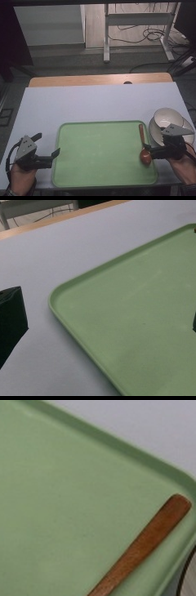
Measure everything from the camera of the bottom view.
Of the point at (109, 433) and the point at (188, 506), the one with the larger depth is the point at (109, 433).
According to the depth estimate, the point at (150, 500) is 8.6 inches from the camera.
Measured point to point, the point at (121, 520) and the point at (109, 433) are 3.2 inches apart.
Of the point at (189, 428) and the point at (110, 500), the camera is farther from the point at (189, 428).
